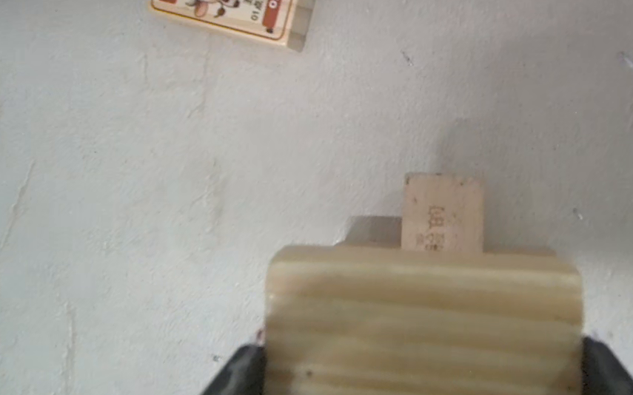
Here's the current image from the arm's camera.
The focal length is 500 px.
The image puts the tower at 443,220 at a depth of 15.0 cm.
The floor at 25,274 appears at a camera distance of 24.3 cm.
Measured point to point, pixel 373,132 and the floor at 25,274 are 15.5 cm apart.
